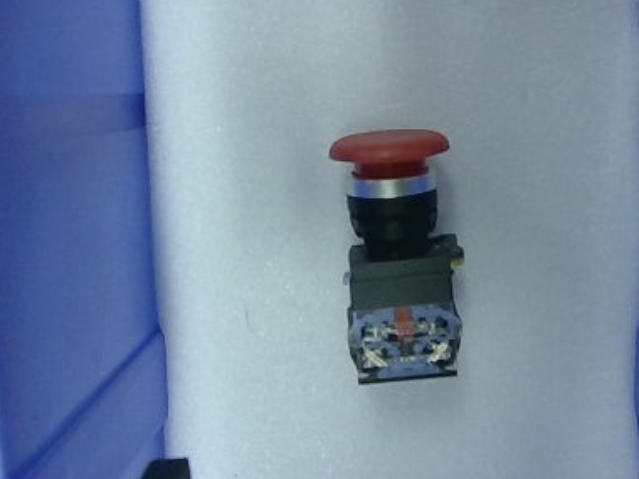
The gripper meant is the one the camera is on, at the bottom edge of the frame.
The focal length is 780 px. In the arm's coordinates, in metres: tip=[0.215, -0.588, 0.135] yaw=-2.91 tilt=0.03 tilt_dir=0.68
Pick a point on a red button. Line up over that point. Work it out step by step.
Red button: pixel (384, 153)
Where the gripper would land: (422, 341)
Offset right in the image ≈ -0.011 m
Offset up in the image ≈ 0.060 m
Image right, in the arm's axes = (cos(yaw), sin(yaw)) = (cos(-2.91), sin(-2.91)) = (-0.973, -0.230)
Image up, in the arm's axes = (-sin(yaw), cos(yaw)) = (0.230, -0.973)
Move = offset right · image right + offset up · image up = -0.011 · (-0.973, -0.230) + 0.060 · (0.230, -0.973) = (0.025, -0.056) m
Goal = tip + move = (0.215, -0.588) + (0.025, -0.056) = (0.240, -0.644) m
Distance to move = √(0.025² + (-0.056)²) = 0.061 m
Lined up before moving (within 0.02 m)? 0.061 ≥ 0.02, so no
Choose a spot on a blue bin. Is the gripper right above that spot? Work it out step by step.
Blue bin: pixel (29, 5)
Where the gripper would land: (422, 341)
Offset right in the image ≈ -0.095 m
Offset up in the image ≈ 0.101 m
Image right, in the arm's axes = (cos(yaw), sin(yaw)) = (cos(-2.91), sin(-2.91)) = (-0.973, -0.230)
Image up, in the arm's axes = (-sin(yaw), cos(yaw)) = (0.230, -0.973)
Move = offset right · image right + offset up · image up = -0.095 · (-0.973, -0.230) + 0.101 · (0.230, -0.973) = (0.116, -0.076) m
Goal = tip + move = (0.215, -0.588) + (0.116, -0.076) = (0.331, -0.664) m
Distance to move = √(0.116² + (-0.076)²) = 0.139 m
Lined up (within 0.02 m)? 0.139 ≥ 0.02, so no
